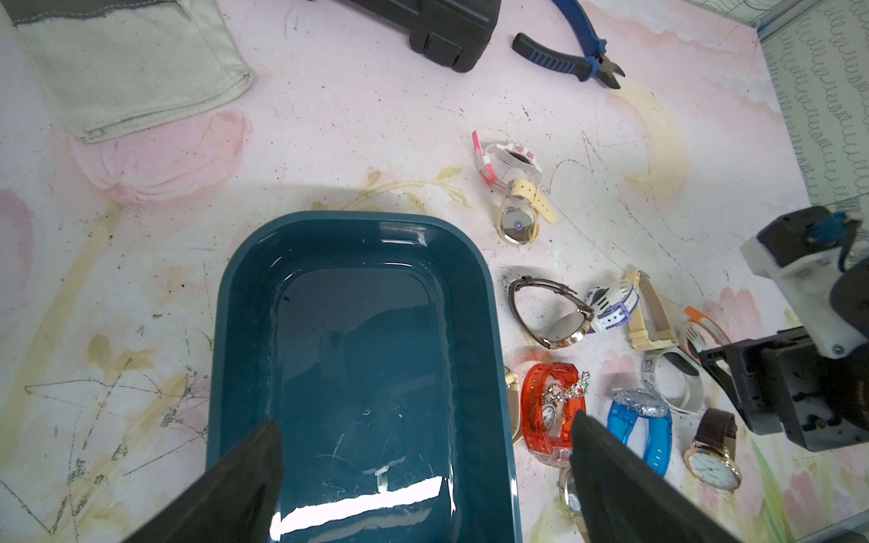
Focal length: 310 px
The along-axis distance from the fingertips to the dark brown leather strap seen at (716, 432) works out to 129 millimetres.
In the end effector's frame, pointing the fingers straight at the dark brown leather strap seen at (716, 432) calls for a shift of 277 millimetres to the right and 179 millimetres down.
